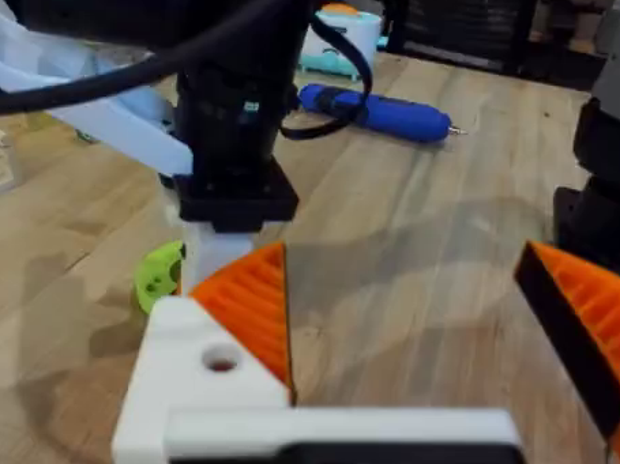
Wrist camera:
In this image, the depth of the surface at (466, 177) is roughly 0.59 m.
The surface at (68, 368) appears at a camera distance of 0.32 m.
Seen from the camera, the surface at (499, 378) lies at a depth of 0.36 m.
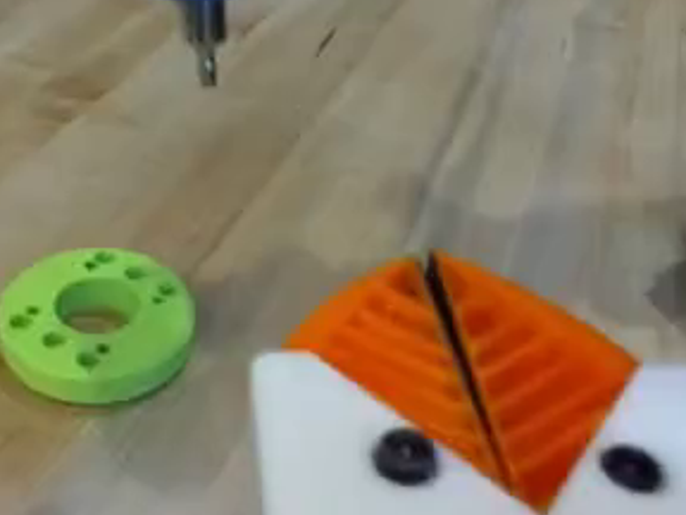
In this image, the depth of the surface at (248, 306) is roughly 0.43 m.
The surface at (39, 430) appears at a camera distance of 0.34 m.
Seen from the camera, the surface at (641, 230) lies at a depth of 0.54 m.
